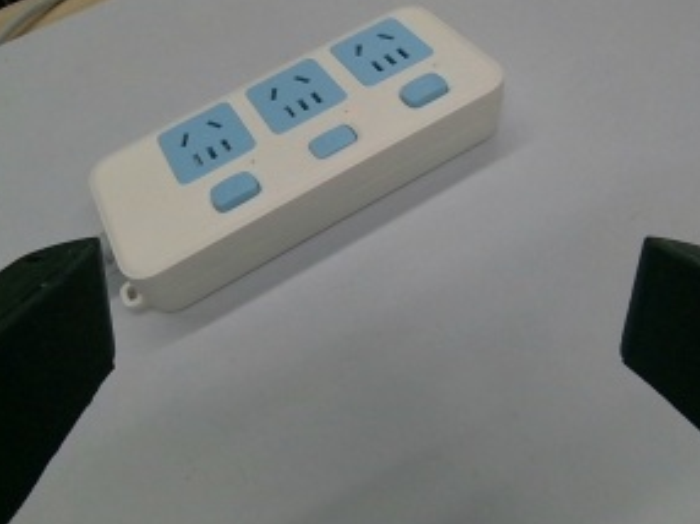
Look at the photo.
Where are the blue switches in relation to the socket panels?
Next to the socket panels

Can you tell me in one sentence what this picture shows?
A white power strip with three blue socket panels and three blue switches lies on a pale surface, with dark gripper fingers at the left and right edges.

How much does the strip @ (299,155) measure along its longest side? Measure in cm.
16.3

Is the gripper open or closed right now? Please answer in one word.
Open

